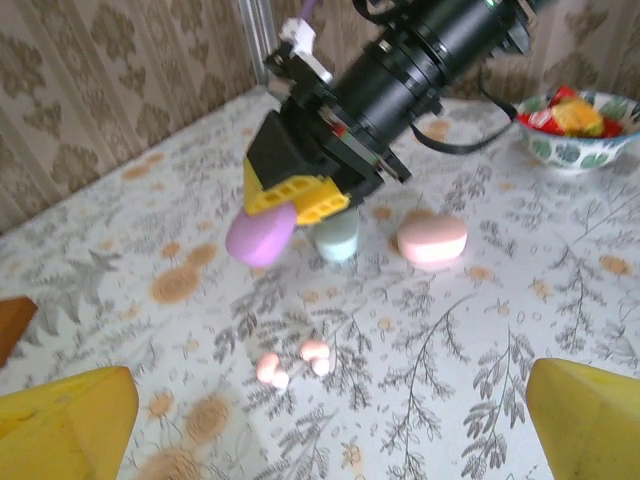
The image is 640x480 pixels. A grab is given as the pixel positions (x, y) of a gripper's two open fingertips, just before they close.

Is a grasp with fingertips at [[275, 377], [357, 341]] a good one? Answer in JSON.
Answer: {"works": false, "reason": "blocked"}

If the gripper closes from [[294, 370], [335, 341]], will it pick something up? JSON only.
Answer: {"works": true}

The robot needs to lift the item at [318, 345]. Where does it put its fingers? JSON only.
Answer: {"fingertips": [[291, 334], [349, 389]]}

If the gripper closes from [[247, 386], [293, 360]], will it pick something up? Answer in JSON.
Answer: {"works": true}

